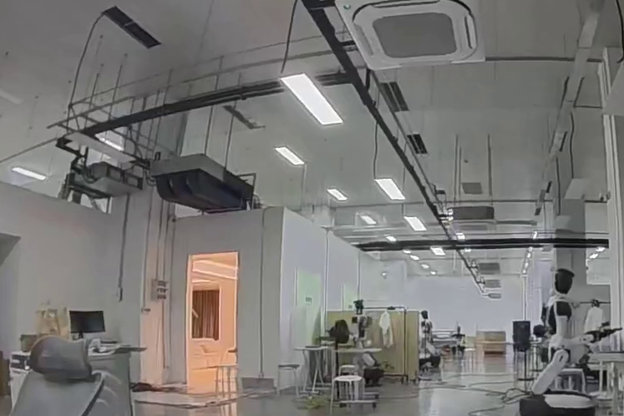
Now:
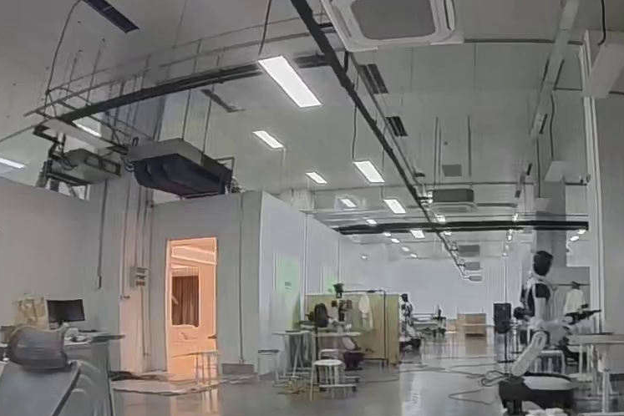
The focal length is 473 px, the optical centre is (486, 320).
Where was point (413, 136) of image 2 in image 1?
[434, 154]
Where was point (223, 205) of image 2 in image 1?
[245, 220]
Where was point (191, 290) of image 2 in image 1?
[212, 304]
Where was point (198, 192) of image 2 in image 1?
[220, 207]
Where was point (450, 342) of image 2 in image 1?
[470, 360]
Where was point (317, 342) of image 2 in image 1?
[338, 358]
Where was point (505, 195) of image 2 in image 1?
[525, 213]
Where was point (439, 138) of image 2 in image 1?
[460, 155]
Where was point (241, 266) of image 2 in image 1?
[262, 281]
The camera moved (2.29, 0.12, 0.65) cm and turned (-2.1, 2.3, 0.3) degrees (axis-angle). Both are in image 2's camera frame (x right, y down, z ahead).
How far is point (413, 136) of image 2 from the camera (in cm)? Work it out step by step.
Match in image 1: (434, 154)
Lens distortion: too large to triangulate
Estimated depth ≈ 801.9 cm
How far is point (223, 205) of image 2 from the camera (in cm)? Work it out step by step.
Match in image 1: (245, 220)
Lens distortion: too large to triangulate
Estimated depth ≈ 671.8 cm
